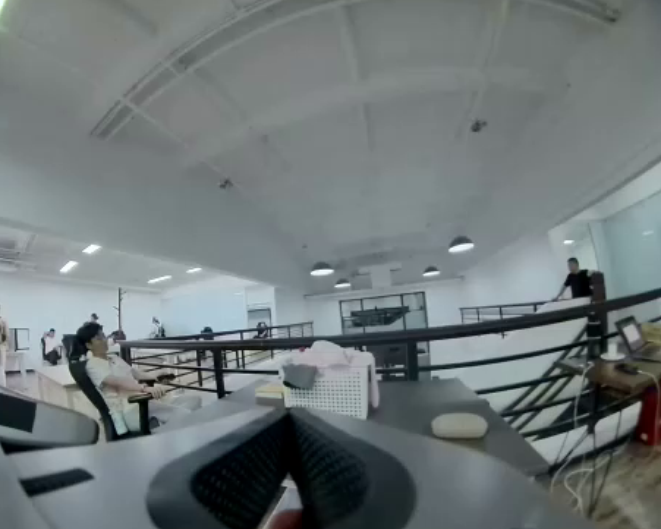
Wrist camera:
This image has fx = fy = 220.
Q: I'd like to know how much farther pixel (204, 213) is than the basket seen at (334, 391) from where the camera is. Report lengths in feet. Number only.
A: 8.3
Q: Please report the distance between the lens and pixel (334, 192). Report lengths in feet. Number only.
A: 13.9
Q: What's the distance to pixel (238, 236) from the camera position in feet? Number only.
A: 13.1
